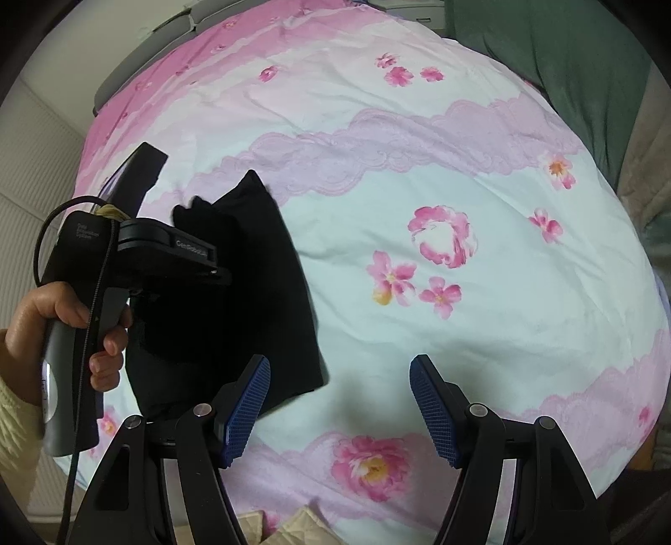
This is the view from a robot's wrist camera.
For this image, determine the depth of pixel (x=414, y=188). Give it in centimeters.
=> Approx. 26 cm.
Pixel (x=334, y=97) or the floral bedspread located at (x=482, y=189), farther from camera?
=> Pixel (x=334, y=97).
